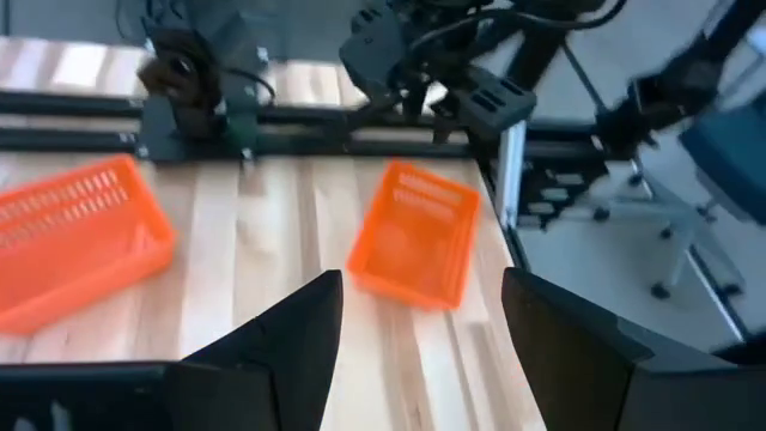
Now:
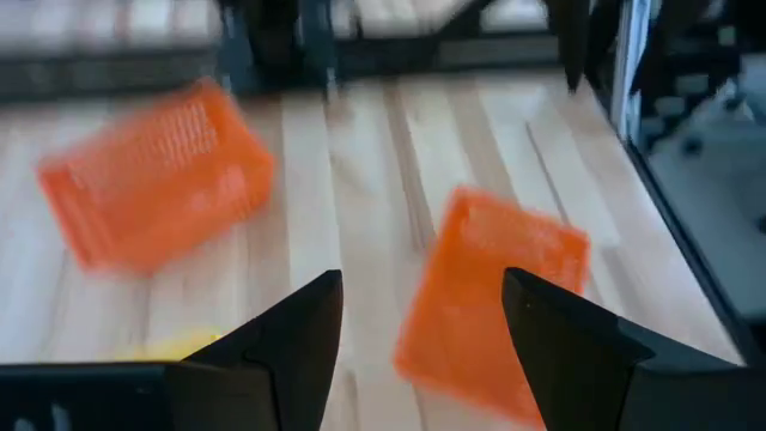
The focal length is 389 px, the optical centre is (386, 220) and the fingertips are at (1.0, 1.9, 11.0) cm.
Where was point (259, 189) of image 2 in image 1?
[160, 255]
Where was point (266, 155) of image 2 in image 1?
[174, 221]
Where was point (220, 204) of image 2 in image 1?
[118, 267]
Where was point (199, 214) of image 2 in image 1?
[93, 276]
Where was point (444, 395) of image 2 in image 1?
out of view
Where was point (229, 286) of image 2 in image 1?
[115, 348]
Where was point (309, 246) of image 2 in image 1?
[203, 312]
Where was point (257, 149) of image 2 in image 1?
[166, 216]
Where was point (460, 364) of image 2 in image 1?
out of view
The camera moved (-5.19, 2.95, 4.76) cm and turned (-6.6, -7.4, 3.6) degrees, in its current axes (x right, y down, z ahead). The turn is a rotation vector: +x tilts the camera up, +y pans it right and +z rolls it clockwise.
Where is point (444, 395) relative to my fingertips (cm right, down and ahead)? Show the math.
Same point in image 1: out of view, so can't triangulate
Depth by eye ~ 29.5 cm
Right of the camera = (x - centre x) * depth / focal length = (444 - 386) * 29.5 / 389 = 4.4 cm
Down from the camera = (y - centre y) * depth / focal length = (395 - 220) * 29.5 / 389 = 13.3 cm
From the fingertips = (right, down, depth) - fingertips = (4.4, 13.3, 29.5) - (1.0, 1.9, 11.0) = (3.4, 11.4, 18.5) cm
Between the fingers? no
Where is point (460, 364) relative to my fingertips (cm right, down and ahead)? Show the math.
Same point in image 1: out of view, so can't triangulate
Depth by eye ~ 30.6 cm
Right of the camera = (x - centre x) * depth / focal length = (460 - 386) * 30.6 / 389 = 5.8 cm
Down from the camera = (y - centre y) * depth / focal length = (364 - 220) * 30.6 / 389 = 11.3 cm
From the fingertips = (right, down, depth) - fingertips = (5.8, 11.3, 30.6) - (1.0, 1.9, 11.0) = (4.8, 9.4, 19.6) cm
Between the fingers? no
